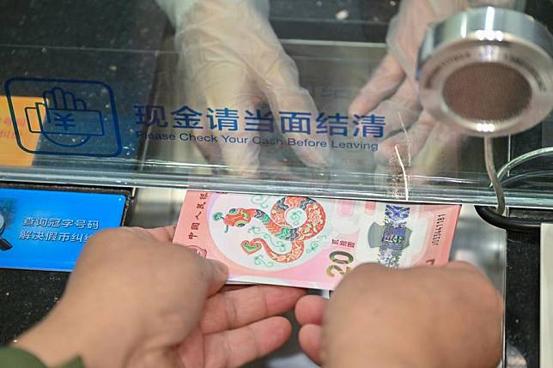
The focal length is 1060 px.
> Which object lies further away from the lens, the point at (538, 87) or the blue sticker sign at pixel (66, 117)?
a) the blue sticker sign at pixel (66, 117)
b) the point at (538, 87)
a
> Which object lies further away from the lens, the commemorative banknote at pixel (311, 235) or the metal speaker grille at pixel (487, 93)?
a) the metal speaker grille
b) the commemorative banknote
b
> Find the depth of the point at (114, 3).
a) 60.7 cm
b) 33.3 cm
a
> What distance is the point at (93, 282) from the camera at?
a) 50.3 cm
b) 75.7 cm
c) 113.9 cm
a
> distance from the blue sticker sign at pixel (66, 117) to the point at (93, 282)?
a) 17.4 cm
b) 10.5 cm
b
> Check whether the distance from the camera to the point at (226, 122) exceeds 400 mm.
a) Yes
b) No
a
